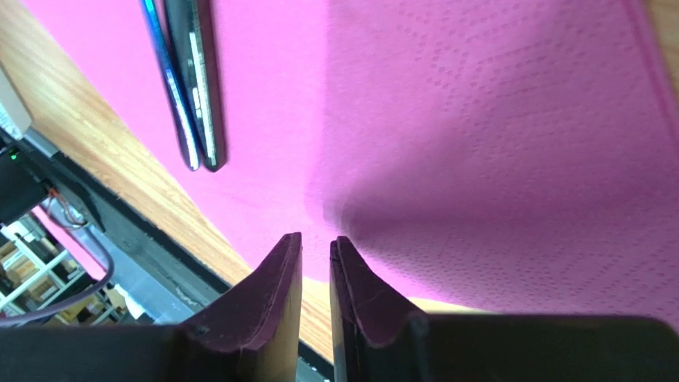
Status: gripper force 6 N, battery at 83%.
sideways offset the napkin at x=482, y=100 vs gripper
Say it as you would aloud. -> Three centimetres to the right.
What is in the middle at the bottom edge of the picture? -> Dark gripper fingers
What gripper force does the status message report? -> The status message reports a gripper force of 6 N.
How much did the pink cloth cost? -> Can't tell from the photo
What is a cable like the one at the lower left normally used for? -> It is normally used to carry power or data between devices.
